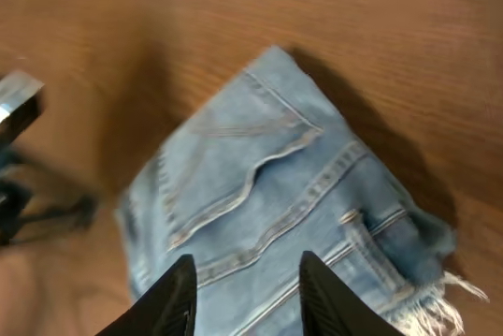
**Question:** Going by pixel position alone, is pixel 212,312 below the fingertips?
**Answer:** yes

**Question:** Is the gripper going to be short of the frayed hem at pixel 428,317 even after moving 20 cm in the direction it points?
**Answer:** no

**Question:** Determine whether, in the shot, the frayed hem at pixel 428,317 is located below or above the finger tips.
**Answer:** below

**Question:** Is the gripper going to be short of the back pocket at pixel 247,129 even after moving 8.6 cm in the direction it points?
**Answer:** yes

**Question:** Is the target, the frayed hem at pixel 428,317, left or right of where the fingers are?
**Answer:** right

